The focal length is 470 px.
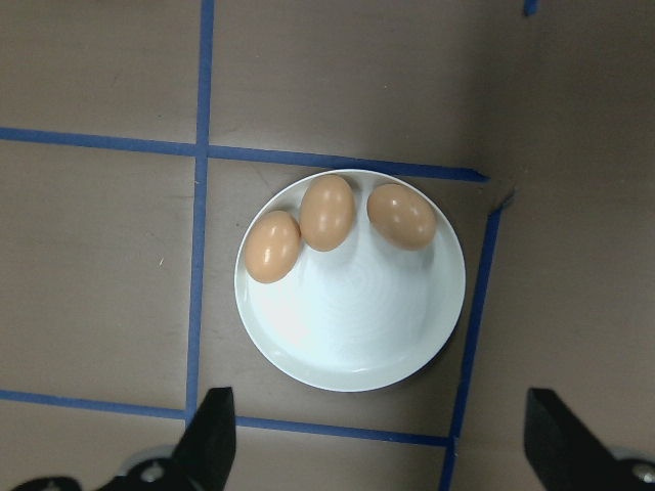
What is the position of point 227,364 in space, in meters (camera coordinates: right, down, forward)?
(-0.103, 0.118, 0.470)

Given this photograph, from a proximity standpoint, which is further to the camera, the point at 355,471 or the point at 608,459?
the point at 355,471

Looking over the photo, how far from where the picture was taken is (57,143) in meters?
0.433

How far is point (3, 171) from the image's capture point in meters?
0.442

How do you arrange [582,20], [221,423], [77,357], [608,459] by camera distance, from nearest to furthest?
[608,459] → [221,423] → [582,20] → [77,357]

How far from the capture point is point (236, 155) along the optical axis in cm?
42.9

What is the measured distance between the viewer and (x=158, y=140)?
431 millimetres

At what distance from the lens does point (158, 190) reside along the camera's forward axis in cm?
44.0

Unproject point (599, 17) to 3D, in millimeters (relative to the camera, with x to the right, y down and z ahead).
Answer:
(225, -192, 397)

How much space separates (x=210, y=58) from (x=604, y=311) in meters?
0.428

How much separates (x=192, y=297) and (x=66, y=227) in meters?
0.137

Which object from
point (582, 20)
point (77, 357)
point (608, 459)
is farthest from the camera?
point (77, 357)

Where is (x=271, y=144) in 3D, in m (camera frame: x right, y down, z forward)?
(-0.054, -0.091, 0.428)

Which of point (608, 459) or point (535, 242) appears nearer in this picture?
point (608, 459)

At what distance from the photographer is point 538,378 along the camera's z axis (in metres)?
0.461

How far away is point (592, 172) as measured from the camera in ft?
1.382

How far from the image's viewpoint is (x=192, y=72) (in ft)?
1.372

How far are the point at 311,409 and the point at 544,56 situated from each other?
15.40 inches

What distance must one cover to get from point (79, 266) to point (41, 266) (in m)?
0.038

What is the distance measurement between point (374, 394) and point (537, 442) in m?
0.353

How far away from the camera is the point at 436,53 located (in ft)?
1.336

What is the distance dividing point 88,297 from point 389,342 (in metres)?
0.296
